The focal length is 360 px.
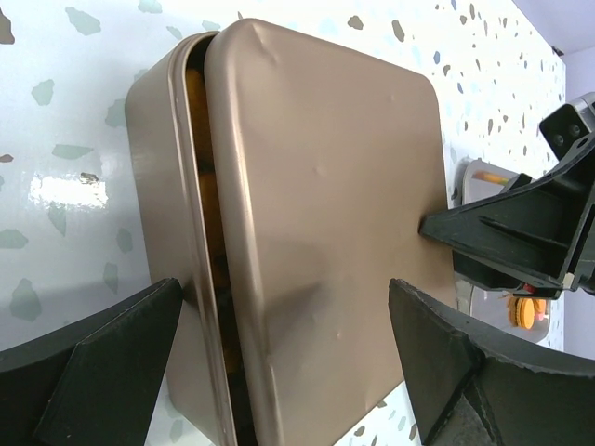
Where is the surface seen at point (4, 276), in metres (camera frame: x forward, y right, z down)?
(0.140, -0.117, 0.020)

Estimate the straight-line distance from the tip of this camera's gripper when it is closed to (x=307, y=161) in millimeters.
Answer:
52

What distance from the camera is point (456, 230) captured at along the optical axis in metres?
0.221

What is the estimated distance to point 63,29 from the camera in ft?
0.502

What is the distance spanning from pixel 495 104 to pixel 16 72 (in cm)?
50.8

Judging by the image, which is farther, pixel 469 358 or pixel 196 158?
pixel 196 158

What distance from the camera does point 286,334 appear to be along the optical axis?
141 millimetres

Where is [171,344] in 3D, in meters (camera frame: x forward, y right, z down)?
(0.135, -0.050, 0.044)

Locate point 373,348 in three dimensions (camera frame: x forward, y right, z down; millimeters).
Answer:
(184, 35, 62)

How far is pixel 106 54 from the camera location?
16.4 cm

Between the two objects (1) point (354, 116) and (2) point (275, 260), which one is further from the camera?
(1) point (354, 116)

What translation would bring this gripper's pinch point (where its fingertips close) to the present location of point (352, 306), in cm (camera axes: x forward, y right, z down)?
(2.4, 3.2, 1.4)

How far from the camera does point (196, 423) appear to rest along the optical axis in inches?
6.39

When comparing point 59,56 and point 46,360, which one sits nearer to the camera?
point 46,360

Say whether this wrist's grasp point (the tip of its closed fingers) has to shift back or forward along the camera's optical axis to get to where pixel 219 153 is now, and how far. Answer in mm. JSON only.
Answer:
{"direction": "back", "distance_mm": 20}

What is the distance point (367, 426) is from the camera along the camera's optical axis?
0.974ft

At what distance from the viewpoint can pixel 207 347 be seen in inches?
5.50

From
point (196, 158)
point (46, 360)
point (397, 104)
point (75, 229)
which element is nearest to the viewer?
point (46, 360)

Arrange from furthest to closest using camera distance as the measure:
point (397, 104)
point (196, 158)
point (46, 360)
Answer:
point (397, 104), point (196, 158), point (46, 360)

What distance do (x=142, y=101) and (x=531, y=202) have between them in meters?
0.222

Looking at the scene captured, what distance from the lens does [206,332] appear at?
13.9 cm

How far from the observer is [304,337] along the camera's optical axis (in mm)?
147

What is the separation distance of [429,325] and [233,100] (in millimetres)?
96

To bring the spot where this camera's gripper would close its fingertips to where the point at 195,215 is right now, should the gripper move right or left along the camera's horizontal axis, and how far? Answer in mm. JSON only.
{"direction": "left", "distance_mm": 31}

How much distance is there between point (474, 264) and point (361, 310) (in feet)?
0.474

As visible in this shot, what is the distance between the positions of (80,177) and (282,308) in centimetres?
10.6

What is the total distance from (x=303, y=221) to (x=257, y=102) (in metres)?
0.049
